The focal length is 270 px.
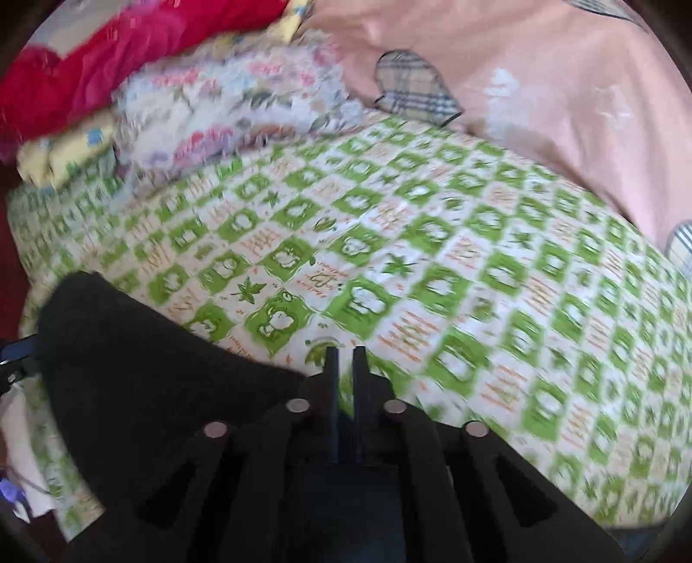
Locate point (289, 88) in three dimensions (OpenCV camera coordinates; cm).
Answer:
(-8.8, -32.6, 34.6)

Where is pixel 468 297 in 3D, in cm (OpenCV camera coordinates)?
(9.7, 0.9, 19.0)

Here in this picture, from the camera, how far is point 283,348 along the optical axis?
0.170 metres

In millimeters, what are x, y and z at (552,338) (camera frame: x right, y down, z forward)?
(168, 42, 162)

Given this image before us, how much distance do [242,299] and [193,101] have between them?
13.71 inches

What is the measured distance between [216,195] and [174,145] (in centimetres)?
14.3

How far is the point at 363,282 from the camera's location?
7.97 inches

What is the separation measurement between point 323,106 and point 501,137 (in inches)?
11.40

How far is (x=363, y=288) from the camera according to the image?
0.652 ft

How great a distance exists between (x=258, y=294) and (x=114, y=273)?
0.183 metres

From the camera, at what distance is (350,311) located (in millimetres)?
188

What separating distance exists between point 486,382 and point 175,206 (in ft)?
1.195

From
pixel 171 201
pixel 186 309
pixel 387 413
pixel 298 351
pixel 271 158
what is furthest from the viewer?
pixel 271 158

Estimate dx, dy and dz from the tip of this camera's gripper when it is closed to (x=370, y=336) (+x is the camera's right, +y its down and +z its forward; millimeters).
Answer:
(17, -3, 45)

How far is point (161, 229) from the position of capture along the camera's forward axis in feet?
0.829

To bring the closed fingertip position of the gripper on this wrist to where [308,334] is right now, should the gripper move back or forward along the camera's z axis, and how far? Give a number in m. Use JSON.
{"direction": "forward", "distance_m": 0.047}

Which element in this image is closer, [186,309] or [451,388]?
[451,388]

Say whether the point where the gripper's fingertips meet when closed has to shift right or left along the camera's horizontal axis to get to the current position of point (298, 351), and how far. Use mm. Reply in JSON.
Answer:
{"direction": "left", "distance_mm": 30}

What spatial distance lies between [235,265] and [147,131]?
0.300m

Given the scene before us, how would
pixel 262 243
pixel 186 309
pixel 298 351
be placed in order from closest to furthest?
1. pixel 298 351
2. pixel 186 309
3. pixel 262 243

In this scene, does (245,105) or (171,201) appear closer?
(171,201)

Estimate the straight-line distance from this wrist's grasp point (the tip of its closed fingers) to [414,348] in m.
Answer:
0.060

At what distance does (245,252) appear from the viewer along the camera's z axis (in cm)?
23.0

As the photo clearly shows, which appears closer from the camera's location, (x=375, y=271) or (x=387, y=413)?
(x=387, y=413)

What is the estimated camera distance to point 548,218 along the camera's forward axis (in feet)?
0.734

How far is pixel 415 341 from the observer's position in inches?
6.72

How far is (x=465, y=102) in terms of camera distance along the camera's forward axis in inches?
11.79
